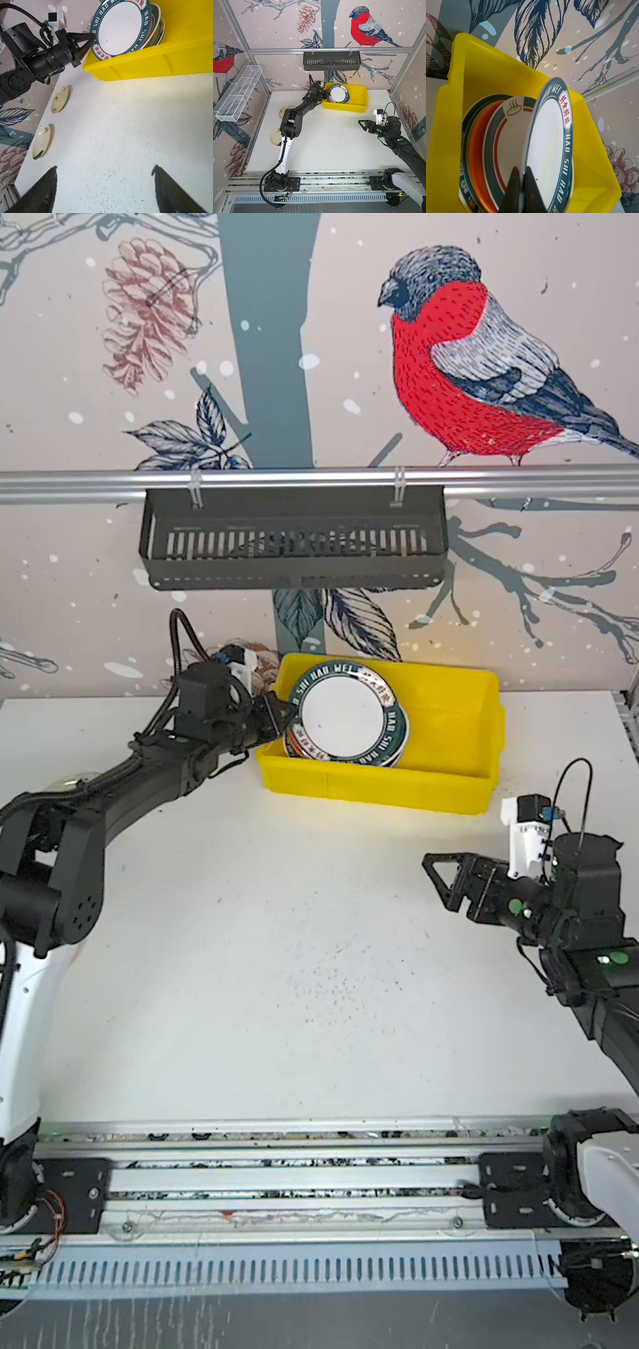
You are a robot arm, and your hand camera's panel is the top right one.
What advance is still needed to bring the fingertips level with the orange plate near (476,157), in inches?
The orange plate near (476,157): 1.6in.

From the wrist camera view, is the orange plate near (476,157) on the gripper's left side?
Yes

